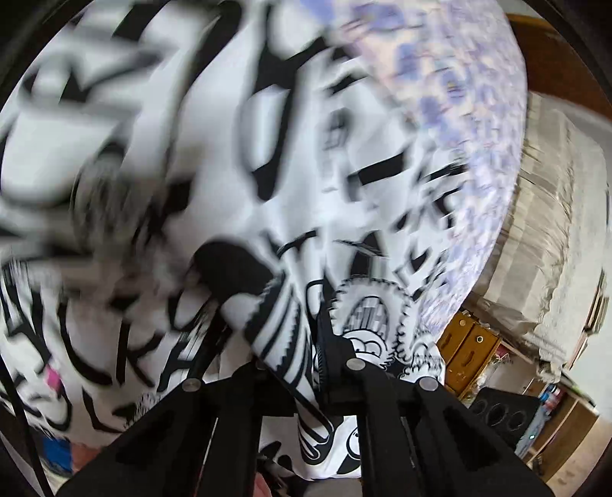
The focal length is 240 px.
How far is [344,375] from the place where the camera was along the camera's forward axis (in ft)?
0.26

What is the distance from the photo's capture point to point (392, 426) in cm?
5.1
